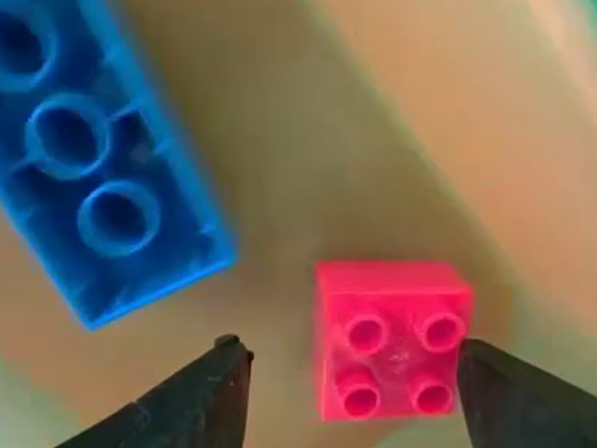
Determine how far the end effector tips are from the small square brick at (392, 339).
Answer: 9 mm
